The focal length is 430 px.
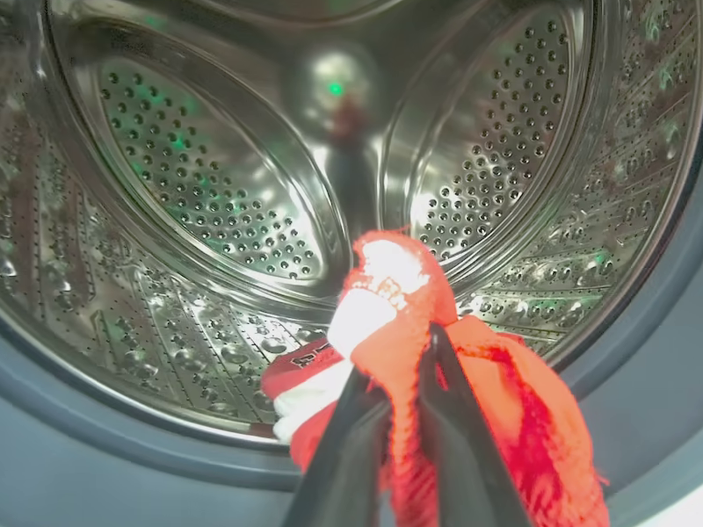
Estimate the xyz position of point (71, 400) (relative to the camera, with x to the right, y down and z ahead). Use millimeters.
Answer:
(-129, 64, 211)

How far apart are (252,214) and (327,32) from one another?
196 mm

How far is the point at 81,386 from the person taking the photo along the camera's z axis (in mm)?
220

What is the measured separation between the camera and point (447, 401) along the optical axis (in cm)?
7.6

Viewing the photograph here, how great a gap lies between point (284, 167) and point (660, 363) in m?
0.39

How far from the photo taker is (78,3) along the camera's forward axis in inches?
14.14

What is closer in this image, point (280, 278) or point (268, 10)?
point (268, 10)

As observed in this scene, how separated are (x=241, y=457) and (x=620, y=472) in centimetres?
18.2

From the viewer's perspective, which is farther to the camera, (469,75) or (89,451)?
(469,75)

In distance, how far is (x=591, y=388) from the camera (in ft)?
0.57

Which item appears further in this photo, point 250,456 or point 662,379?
point 250,456

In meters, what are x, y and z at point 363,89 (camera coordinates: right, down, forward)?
(0.011, -0.165, 0.407)

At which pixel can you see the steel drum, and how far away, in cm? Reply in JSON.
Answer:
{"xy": [195, 179], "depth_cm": 45.3}

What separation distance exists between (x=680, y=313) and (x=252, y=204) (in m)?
0.40

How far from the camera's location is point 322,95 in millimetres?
414

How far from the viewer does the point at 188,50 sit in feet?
1.30

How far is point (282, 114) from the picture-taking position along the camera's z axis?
428mm

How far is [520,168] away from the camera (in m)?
0.40
